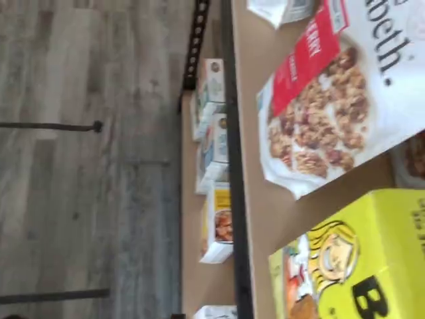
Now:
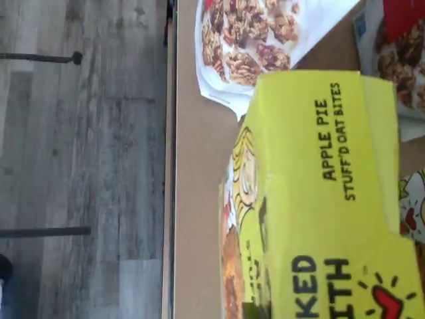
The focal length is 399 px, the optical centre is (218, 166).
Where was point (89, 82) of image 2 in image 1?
[108, 148]
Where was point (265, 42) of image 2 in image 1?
[334, 147]
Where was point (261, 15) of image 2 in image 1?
[333, 130]
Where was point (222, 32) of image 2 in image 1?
[293, 136]
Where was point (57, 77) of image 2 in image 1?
[78, 144]
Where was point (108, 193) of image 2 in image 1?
[126, 254]
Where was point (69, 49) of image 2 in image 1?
[89, 118]
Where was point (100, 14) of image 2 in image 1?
[118, 87]
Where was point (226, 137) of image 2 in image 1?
[288, 214]
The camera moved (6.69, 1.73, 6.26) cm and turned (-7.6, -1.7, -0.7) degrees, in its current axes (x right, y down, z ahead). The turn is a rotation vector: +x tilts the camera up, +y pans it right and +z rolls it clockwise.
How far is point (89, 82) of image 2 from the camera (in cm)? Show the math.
Same point in image 1: (108, 148)
Lens distortion: small
Corrected for the turn = (108, 148) rotated by (7.6, 1.7, 0.7) degrees = (120, 93)
Shift in x = 120 - 89 = 31 px
Pixels from centre = 120 - 218 = -98 px
Depth = (focal length · move right - pixels from centre · move ahead) / shift = (399 · 6.69 - (-98) · 6.26) / 31 = (2669.31 - (-613.48)) / 31 = 3282.79 / 31 = 105.9 cm
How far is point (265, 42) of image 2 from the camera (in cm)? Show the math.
Same point in image 1: (334, 147)
Lens distortion: small
Corrected for the turn = (334, 147) rotated by (7.6, 1.7, 0.7) degrees = (349, 94)
Shift in x = 349 - 265 = 84 px
Pixels from centre = 349 - 218 = 131 px
Depth = (focal length · move right - pixels from centre · move ahead) / shift = (399 · 6.69 - 131 · 6.26) / 84 = (2669.31 - 820.06) / 84 = 1849.25 / 84 = 22.0 cm
